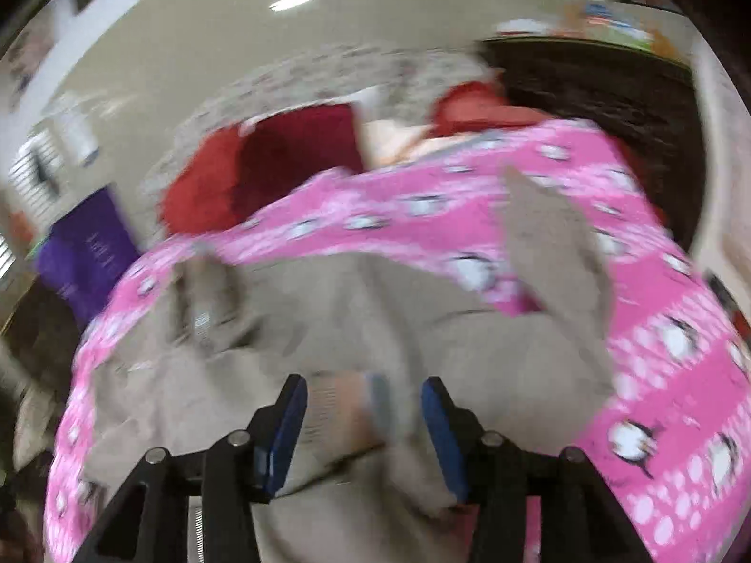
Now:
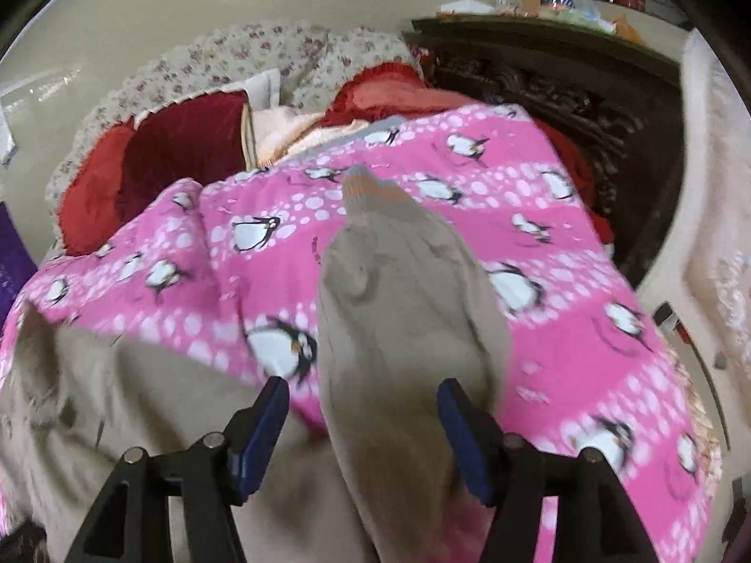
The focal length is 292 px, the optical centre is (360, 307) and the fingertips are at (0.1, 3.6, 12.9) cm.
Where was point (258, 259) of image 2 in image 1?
[433, 220]
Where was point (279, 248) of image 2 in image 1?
[448, 213]
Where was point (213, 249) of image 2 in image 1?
[388, 214]
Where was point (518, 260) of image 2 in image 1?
[604, 227]
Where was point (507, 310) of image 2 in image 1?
[605, 254]
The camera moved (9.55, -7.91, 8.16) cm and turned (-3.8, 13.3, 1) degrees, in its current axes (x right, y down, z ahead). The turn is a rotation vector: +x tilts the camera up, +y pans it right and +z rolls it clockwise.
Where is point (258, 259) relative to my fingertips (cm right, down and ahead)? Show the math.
In image 1: (433, 220)
Lens distortion: too large to triangulate
Estimated depth ≈ 23.9 cm
Right of the camera ≈ -8.9 cm
Down from the camera ≈ -4.1 cm
From the fingertips = (right, down, depth) - fingertips = (-8.9, -4.1, 23.9) - (0.1, 3.6, 12.9) = (-9.0, -7.7, 11.0) cm
Is that point where the fingertips would close? no
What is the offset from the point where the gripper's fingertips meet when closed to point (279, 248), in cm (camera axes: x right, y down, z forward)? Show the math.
In image 1: (448, 213)
Lens distortion: too large to triangulate
Estimated depth ≈ 23.7 cm
Right of the camera ≈ -6.8 cm
Down from the camera ≈ -4.9 cm
From the fingertips = (right, down, depth) - fingertips = (-6.8, -4.9, 23.7) - (0.1, 3.6, 12.9) = (-6.9, -8.5, 10.8) cm
Is that point where the fingertips would close? no
